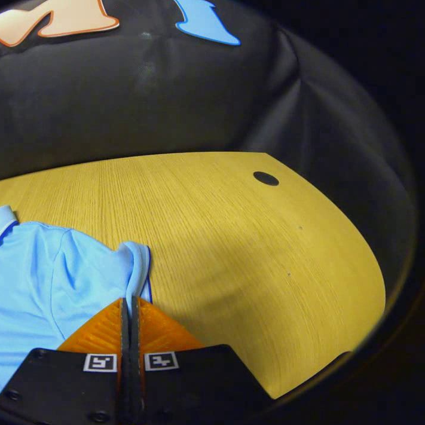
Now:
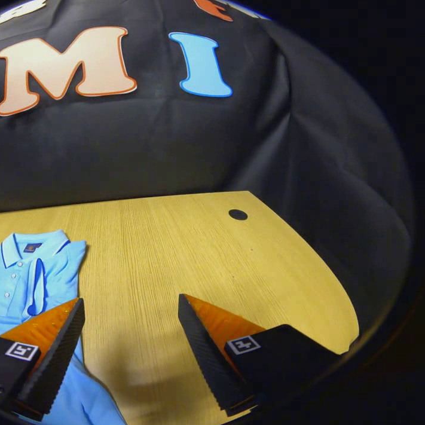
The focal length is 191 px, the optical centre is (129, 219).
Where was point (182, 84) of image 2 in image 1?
[179, 25]
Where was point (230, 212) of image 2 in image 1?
[254, 175]
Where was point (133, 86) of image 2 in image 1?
[114, 24]
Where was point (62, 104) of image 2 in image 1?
[19, 51]
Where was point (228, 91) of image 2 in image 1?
[234, 40]
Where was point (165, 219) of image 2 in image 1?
[168, 183]
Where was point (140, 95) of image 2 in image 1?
[123, 32]
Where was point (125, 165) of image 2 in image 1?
[104, 112]
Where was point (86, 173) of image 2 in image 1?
[49, 127]
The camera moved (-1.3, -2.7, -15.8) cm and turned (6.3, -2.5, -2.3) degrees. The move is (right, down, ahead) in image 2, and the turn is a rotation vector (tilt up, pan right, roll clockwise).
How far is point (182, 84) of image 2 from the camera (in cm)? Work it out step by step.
Match in image 1: (179, 25)
Lens distortion: too large to triangulate
Depth by eye ≈ 35.9 cm
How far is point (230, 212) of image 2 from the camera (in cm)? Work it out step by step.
Match in image 1: (254, 175)
Lens distortion: too large to triangulate
Depth by eye ≈ 43.5 cm
